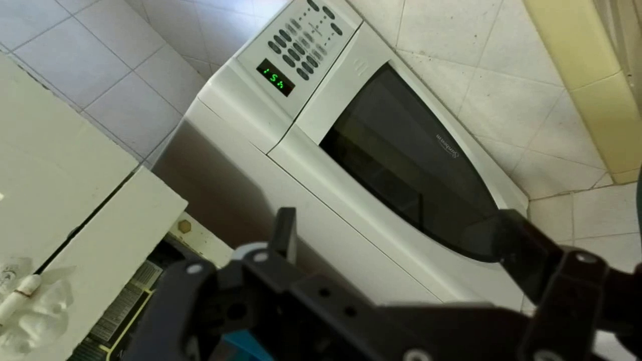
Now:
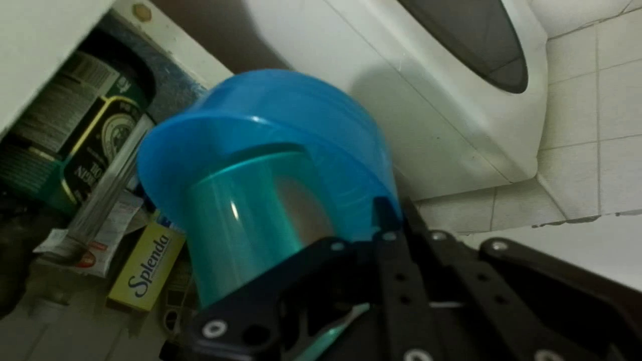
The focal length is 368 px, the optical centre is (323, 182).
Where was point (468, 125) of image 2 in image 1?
[449, 296]
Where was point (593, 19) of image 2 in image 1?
[567, 189]
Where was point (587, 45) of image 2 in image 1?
[563, 212]
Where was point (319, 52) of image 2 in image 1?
[321, 231]
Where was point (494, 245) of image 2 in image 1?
on the gripper
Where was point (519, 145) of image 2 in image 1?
hidden
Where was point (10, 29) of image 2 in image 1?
[96, 270]
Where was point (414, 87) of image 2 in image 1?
[400, 264]
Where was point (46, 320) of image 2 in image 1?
out of view
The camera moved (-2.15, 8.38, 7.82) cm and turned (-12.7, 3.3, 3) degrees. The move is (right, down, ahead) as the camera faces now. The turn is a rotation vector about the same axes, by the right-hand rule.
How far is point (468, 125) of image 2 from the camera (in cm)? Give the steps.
Same point in image 1: (449, 296)
Lens distortion: small
Without the rotation = (449, 296) rotated by (12.7, -3.3, -3) degrees = (425, 204)
Shift in y = 204 - 125 = 79 px
Pixels from centre = 204 - 182 = 22 px
Depth = (focal length * move down - pixels from centre * move ahead) / shift = (368 * 8.38 - 22 * 7.82) / 79 = (3083.84 - 172.04) / 79 = 2911.8 / 79 = 36.9 cm
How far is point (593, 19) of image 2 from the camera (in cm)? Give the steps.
Same point in image 1: (567, 189)
Lens distortion: small
Without the rotation = (567, 189) rotated by (12.7, -3.3, -3) degrees = (541, 95)
Shift in y = 95 - 19 = 76 px
Pixels from centre = 95 - 182 = -87 px
Depth = (focal length * move down - pixels from centre * move ahead) / shift = (368 * 8.38 - (-87) * 7.82) / 76 = (3083.84 - (-680.34)) / 76 = 3764.18 / 76 = 49.5 cm
